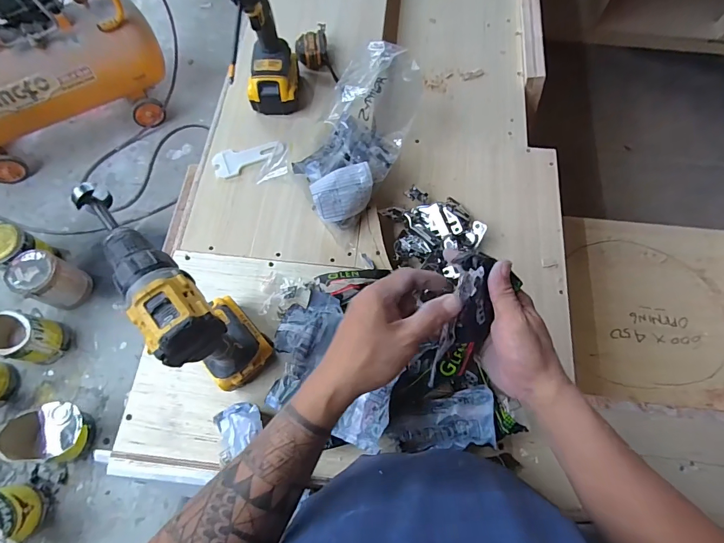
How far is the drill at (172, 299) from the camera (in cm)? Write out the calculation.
Edges: (71, 197), (266, 365)
Real size across the line of sight ≈ 29.0 cm
Size in pixels = √((266 - 71)² + (365 - 197)²) = 257 px
Focal length ≈ 390 px
Depth = focal length × real size / size in pixels = 390 × 29.0 / 257 = 44.0 cm
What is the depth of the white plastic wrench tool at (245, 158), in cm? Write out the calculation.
Edges: (212, 159), (280, 145)
Real size across the line of sight ≈ 12.0 cm
Size in pixels = √((280 - 212)² + (159 - 145)²) = 69 px
Depth = focal length × real size / size in pixels = 390 × 12.0 / 69 = 67.8 cm
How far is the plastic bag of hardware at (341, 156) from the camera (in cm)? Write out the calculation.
Edges: (419, 68), (307, 199)
Real size across the line of sight ≈ 28.6 cm
Size in pixels = √((419 - 307)² + (199 - 68)²) = 172 px
Depth = focal length × real size / size in pixels = 390 × 28.6 / 172 = 64.8 cm
